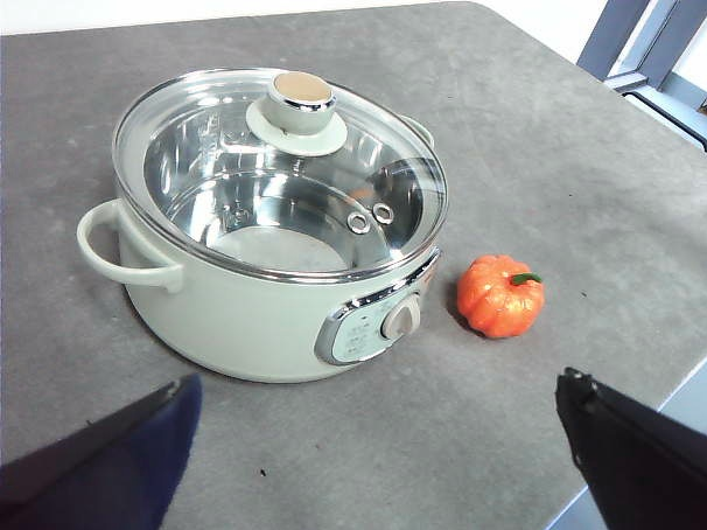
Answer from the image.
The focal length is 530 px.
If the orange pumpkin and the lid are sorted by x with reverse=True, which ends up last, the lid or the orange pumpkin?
The lid
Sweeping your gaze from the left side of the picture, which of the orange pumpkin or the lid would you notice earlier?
The lid
